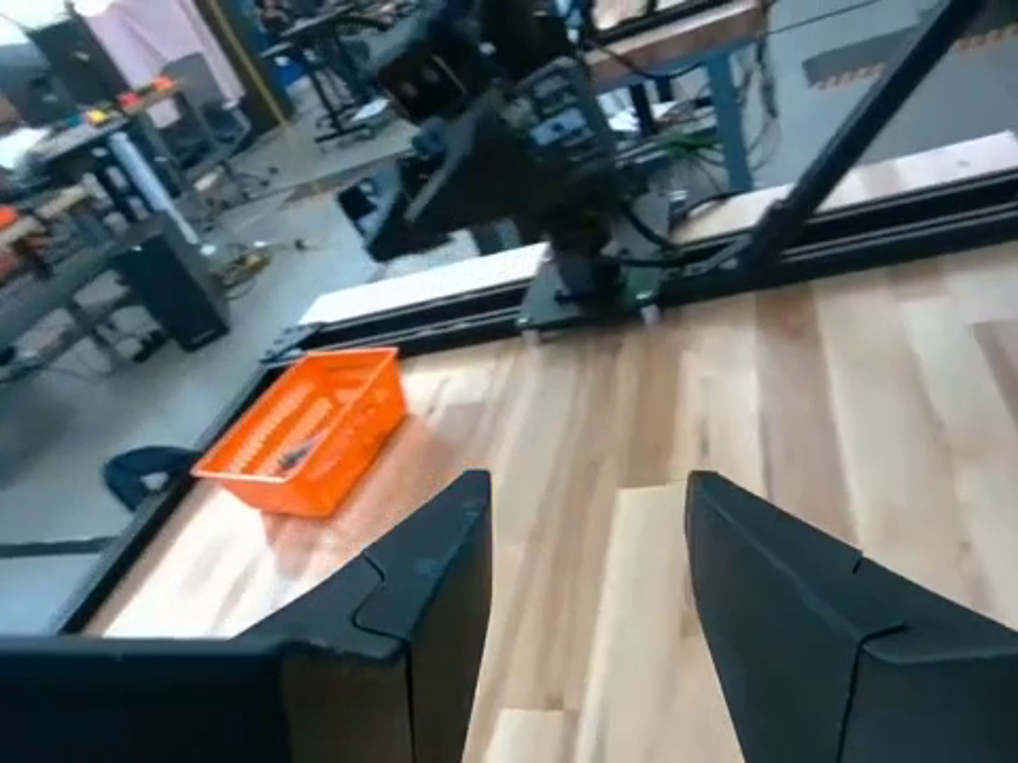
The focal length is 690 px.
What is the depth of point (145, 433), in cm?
297.8
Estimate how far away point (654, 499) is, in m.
0.418
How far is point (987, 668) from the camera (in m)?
0.046
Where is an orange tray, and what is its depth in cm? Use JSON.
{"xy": [334, 437], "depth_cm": 52.0}
